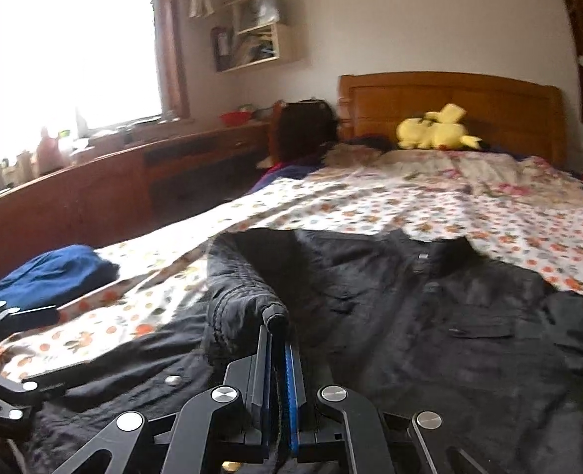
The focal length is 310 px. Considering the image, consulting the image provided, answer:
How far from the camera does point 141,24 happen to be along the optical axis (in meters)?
1.566

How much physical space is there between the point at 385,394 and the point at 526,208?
2.764 ft

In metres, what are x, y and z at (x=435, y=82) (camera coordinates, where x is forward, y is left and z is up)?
(1.537, -0.880, 0.951)

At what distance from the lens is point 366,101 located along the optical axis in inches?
70.48

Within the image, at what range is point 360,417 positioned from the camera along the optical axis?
0.067 m

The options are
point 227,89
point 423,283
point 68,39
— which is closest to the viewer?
point 423,283

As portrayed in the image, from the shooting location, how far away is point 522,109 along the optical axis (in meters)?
1.283

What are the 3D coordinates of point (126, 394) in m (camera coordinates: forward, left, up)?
(0.264, 0.179, -0.170)

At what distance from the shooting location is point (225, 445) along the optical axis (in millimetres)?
63

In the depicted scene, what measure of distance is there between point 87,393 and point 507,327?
0.506 m

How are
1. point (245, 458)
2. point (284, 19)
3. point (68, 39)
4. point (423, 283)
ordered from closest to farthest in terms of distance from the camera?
1. point (245, 458)
2. point (423, 283)
3. point (68, 39)
4. point (284, 19)

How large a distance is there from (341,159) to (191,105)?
116.0 cm

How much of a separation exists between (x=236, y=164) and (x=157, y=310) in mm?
1448

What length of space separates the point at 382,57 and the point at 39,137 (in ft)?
6.714

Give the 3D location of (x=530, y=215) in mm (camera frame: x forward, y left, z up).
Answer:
(679, -690, 77)

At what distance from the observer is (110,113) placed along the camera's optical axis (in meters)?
1.553

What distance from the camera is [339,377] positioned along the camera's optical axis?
0.942 ft

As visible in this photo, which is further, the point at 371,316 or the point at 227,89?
the point at 227,89

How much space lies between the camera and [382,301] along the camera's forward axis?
0.411 m

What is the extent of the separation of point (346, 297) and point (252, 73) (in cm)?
230.0

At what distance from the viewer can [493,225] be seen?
651 mm

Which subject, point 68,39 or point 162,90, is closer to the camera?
point 68,39

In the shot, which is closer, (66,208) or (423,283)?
(423,283)
